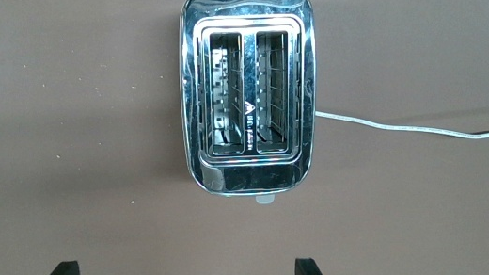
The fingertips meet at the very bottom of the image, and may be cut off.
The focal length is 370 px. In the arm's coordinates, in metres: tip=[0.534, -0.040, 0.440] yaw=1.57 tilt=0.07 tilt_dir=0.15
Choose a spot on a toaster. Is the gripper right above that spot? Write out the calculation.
Toaster: pixel (248, 88)
Spot straight below the gripper: (198, 143)
Gap right in the image ≈ 0.059 m
Gap up in the image ≈ 0.064 m
Image right, in the arm's axes = (cos(yaw), sin(yaw)) = (cos(1.57), sin(1.57)) = (0.001, 1.000)
Image up, in the arm's axes = (-sin(yaw), cos(yaw)) = (-1.000, 0.001)
Move = gap right * image right + gap up * image up = 0.059 * (0.001, 1.000) + 0.064 * (-1.000, 0.001) = (-0.064, 0.059) m
Goal = tip + move = (0.534, -0.040) + (-0.064, 0.059) = (0.470, 0.019) m
Distance to move = sqrt((-0.064)^2 + 0.059^2) = 0.087 m
Lined up (within 0.02 m)? 0.087 >= 0.02, so no
